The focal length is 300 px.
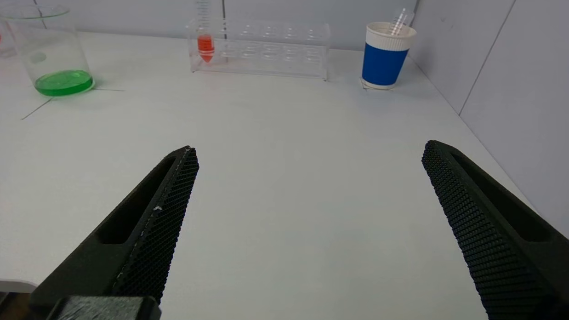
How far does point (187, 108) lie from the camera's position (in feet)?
1.392

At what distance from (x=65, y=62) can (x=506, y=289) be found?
522 mm

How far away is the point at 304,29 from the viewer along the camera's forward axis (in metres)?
0.651

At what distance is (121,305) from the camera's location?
0.199 feet

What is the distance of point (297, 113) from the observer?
42.9cm

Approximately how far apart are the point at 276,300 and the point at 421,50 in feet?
1.880

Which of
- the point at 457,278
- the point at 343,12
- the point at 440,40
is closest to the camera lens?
the point at 457,278

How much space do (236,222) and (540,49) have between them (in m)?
0.356

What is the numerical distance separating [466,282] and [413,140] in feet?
0.661

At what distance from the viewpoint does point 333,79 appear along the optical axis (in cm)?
52.8

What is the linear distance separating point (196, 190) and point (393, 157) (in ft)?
0.752

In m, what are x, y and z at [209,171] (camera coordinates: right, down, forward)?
(-0.081, 0.012, 0.323)

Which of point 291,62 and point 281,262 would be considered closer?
point 281,262

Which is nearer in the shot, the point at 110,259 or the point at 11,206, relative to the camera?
the point at 110,259

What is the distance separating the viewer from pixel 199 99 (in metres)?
0.448

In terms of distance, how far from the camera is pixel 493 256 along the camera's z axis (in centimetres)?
8.0

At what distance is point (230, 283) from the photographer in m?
0.224

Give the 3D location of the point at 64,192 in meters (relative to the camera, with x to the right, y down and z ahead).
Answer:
(-0.212, 0.031, 0.288)

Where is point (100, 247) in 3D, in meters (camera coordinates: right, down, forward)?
(-0.047, 0.022, 0.076)

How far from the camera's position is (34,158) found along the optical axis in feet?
1.064

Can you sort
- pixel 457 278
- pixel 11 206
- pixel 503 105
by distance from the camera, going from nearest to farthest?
pixel 457 278 → pixel 11 206 → pixel 503 105

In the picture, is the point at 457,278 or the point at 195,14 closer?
the point at 457,278

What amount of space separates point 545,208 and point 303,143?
0.849 feet
